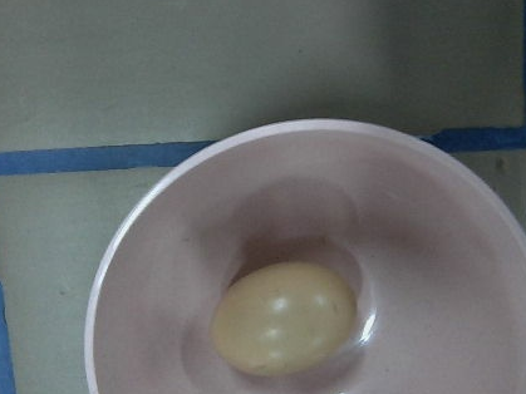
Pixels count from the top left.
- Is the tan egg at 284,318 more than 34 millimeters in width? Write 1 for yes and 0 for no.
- 1
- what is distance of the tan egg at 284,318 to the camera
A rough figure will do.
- 217 millimeters
